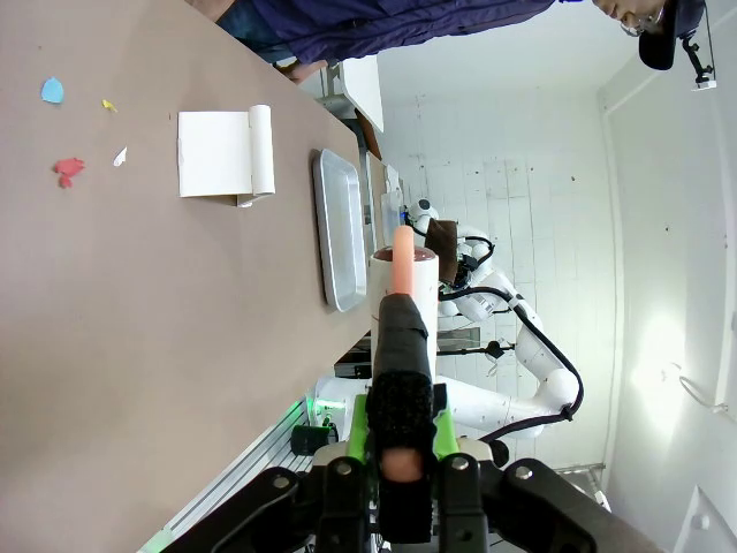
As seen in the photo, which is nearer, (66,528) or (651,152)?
(66,528)

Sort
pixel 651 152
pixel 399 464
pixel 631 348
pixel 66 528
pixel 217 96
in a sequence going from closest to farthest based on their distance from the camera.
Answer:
pixel 399 464 → pixel 66 528 → pixel 217 96 → pixel 651 152 → pixel 631 348

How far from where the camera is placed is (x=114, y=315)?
0.330 m

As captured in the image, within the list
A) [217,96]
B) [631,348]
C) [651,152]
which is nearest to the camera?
[217,96]

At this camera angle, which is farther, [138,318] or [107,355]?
[138,318]

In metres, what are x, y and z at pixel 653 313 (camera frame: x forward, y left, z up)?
(2.670, -2.171, -0.236)

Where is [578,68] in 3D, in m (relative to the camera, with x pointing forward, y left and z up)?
(2.763, -1.690, 1.722)

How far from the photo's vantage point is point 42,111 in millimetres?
242

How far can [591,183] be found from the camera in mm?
3319

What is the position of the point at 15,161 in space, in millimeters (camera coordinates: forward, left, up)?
(223, 264, 91)

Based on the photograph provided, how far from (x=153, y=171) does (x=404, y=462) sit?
401 mm

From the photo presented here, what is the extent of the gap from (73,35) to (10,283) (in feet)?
0.737

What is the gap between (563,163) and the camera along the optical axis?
3366 millimetres

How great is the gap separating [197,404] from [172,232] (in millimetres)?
196

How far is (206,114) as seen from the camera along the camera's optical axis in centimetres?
43.9

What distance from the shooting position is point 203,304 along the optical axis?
470mm

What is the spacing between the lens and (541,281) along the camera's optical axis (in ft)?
11.630

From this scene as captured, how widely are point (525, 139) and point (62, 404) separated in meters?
3.830

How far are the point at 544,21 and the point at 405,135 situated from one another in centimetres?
172.5

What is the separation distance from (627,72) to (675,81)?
2.418ft

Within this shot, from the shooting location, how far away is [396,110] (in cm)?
367.4

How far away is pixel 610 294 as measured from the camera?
3.375 m

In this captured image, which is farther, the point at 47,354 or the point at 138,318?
the point at 138,318
